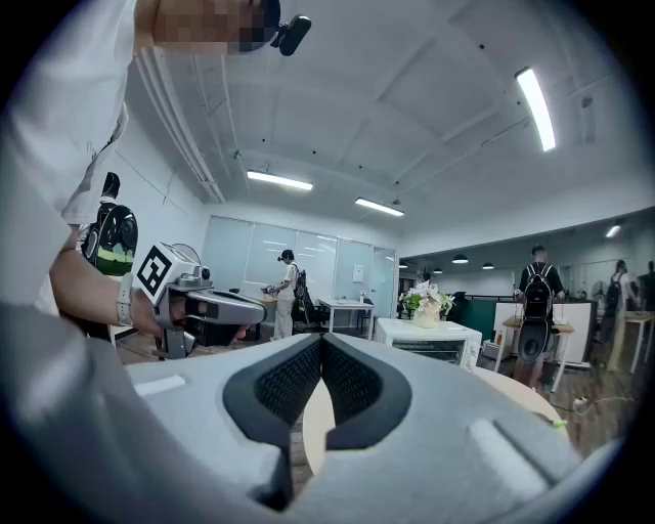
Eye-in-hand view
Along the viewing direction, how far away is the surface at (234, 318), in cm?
17.0 cm
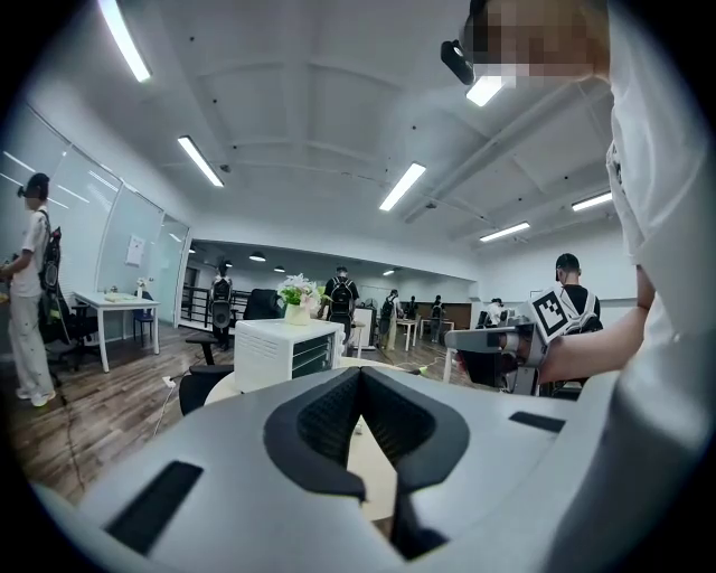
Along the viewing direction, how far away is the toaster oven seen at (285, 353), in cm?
43.3 cm
